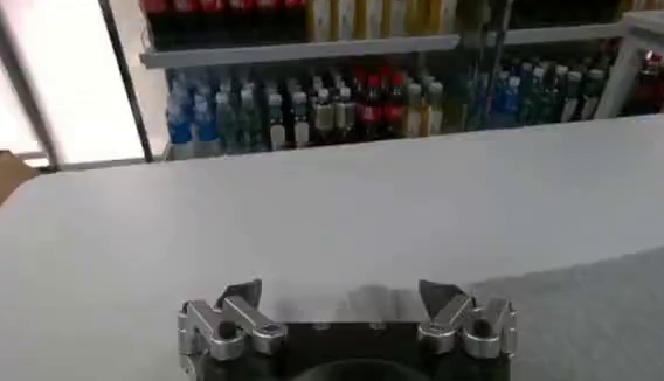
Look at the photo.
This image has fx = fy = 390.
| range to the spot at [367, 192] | 0.33 m |
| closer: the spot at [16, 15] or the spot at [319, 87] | the spot at [319, 87] |
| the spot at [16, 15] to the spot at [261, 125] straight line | 1.12 m |
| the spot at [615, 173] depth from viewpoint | 0.36 m |
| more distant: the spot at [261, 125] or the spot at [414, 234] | the spot at [261, 125] |
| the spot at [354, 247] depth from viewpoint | 0.27 m |
